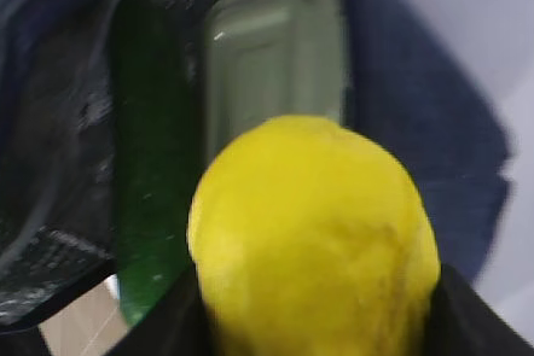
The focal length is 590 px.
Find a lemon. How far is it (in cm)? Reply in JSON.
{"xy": [313, 241], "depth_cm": 10.0}
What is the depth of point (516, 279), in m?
0.288
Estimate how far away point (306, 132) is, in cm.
11.2
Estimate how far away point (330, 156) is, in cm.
10.7
